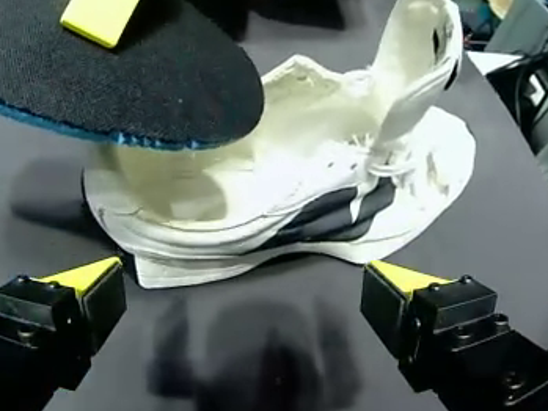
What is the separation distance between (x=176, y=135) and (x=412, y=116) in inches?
3.93

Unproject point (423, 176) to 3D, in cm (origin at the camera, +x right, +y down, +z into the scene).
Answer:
(10.1, -1.6, 20.8)

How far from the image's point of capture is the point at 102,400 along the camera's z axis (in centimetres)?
17.4

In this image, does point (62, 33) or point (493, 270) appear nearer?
point (62, 33)

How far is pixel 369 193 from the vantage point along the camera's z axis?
19.3 centimetres

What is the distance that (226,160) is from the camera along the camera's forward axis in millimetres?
176

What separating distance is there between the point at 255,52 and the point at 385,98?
7.85 inches

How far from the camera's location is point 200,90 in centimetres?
11.2

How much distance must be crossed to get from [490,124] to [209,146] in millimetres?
363

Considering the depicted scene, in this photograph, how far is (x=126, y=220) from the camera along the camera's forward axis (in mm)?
146

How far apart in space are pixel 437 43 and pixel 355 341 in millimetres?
192

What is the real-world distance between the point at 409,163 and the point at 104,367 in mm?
238

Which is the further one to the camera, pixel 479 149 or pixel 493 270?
pixel 479 149

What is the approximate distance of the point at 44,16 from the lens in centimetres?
7.3

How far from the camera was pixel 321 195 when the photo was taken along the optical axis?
162 millimetres

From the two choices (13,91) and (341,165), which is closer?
(13,91)

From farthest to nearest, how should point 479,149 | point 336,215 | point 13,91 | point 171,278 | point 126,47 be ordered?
point 479,149 > point 171,278 > point 336,215 > point 126,47 > point 13,91

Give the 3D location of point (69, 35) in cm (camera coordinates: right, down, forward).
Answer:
(-6.4, -5.0, 7.9)

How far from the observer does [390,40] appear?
0.513 ft

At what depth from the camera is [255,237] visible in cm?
16.6

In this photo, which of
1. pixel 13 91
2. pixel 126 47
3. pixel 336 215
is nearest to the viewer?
pixel 13 91

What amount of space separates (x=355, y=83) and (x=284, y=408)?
0.685 feet

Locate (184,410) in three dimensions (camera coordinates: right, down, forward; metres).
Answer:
(-0.055, 0.137, 0.182)
